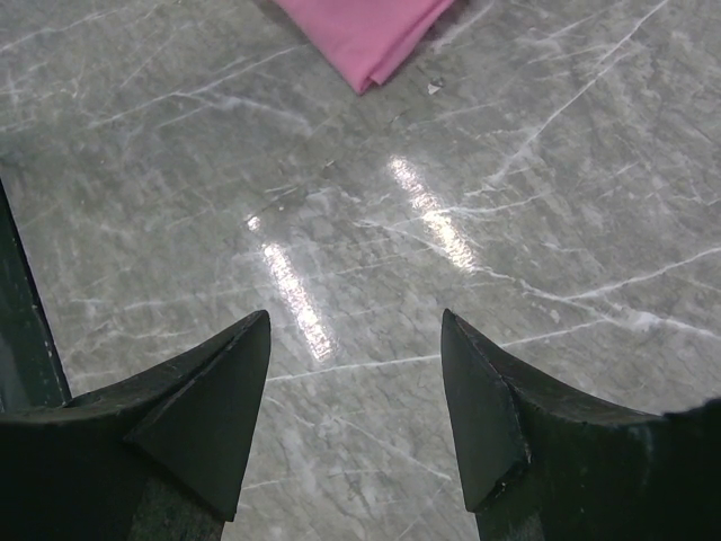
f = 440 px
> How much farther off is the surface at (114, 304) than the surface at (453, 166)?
Just about 5.9 cm.
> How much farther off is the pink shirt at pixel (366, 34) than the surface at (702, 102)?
Just about 5.5 cm.
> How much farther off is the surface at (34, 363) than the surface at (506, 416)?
Just about 33.6 cm.
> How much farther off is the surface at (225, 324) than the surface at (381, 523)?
Just about 6.0 cm.
